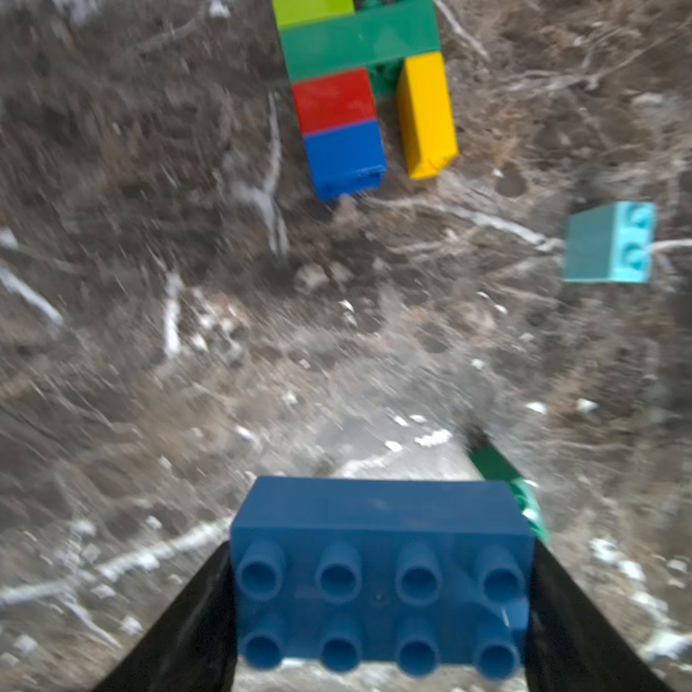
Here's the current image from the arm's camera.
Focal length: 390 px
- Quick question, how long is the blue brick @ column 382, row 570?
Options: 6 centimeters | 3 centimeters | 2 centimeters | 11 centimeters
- 6 centimeters
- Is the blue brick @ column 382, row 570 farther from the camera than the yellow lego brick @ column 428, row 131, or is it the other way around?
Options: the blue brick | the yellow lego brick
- the yellow lego brick
